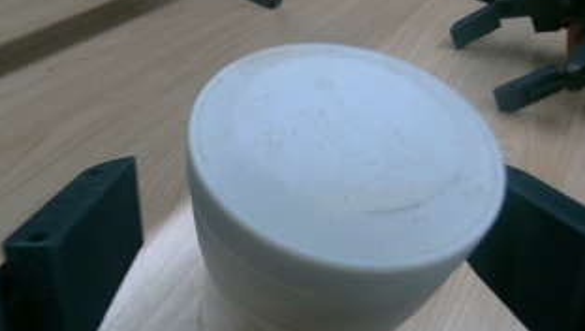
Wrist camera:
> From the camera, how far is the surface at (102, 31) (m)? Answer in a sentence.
From where the picture was taken, the surface at (102, 31) is about 0.354m away.
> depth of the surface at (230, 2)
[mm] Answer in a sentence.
Along the camera's viewing axis, the surface at (230, 2) is 416mm out.
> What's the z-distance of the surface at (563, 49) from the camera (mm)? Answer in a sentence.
The range from the camera to the surface at (563, 49) is 417mm.
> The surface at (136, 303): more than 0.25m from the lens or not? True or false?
False.
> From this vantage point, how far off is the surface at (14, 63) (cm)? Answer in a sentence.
The surface at (14, 63) lies at roughly 30.7cm from the camera.
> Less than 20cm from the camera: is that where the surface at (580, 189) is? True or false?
False.
